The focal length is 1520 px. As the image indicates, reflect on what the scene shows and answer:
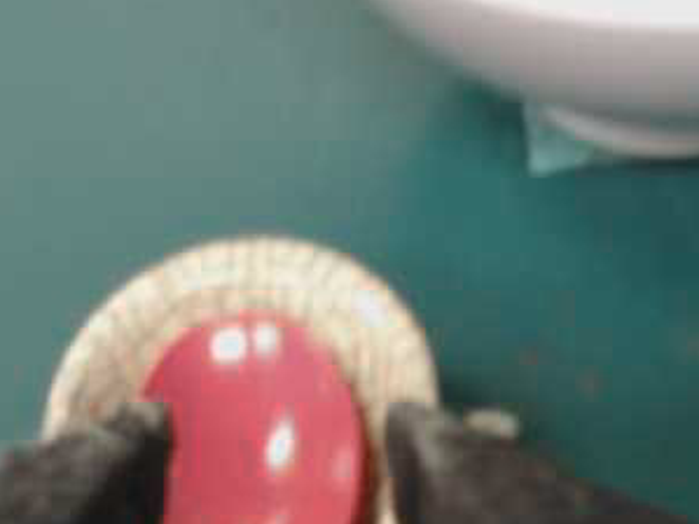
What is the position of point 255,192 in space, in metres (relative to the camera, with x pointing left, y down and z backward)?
(0.019, -0.014, -0.307)

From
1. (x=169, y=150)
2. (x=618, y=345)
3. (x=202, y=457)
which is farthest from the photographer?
(x=169, y=150)

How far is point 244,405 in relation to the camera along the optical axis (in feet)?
0.775

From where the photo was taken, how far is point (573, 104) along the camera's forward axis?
259mm

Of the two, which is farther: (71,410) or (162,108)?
(162,108)

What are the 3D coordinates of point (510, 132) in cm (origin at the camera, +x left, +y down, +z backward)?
(-3.3, -2.6, -31.2)

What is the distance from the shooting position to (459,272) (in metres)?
0.288

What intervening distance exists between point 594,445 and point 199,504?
72mm

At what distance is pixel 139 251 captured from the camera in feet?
0.980

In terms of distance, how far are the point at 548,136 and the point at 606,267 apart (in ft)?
0.119

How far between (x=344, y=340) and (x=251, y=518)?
0.130 ft

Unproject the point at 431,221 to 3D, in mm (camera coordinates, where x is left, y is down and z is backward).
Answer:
(-16, -8, -297)

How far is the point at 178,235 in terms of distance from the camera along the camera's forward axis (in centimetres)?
30.1

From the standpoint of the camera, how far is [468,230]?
0.967ft

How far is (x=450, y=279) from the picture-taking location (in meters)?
0.287

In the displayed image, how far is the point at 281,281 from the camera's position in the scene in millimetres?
254

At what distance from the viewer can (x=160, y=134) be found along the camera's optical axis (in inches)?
12.64

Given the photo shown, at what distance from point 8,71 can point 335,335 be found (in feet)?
0.414

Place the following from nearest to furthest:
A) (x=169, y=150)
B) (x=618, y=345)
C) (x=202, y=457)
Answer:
(x=202, y=457) → (x=618, y=345) → (x=169, y=150)

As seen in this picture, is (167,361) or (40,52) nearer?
(167,361)

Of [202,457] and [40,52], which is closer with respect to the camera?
[202,457]

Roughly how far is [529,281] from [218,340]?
0.220 ft

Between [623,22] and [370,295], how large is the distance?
58 mm
